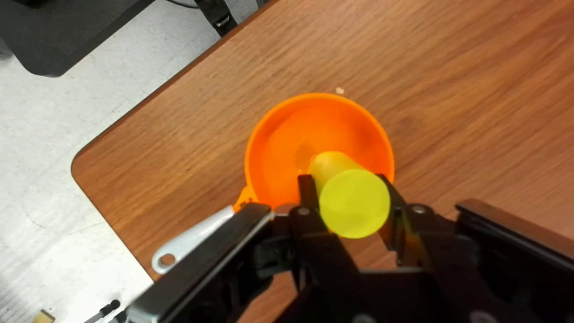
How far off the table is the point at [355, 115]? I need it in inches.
It's 0.8 inches up.
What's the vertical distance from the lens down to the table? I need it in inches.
It's 9.0 inches up.
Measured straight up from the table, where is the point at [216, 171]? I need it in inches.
Its height is 0.0 inches.
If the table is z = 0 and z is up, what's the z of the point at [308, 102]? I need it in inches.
It's 0.8 inches up.
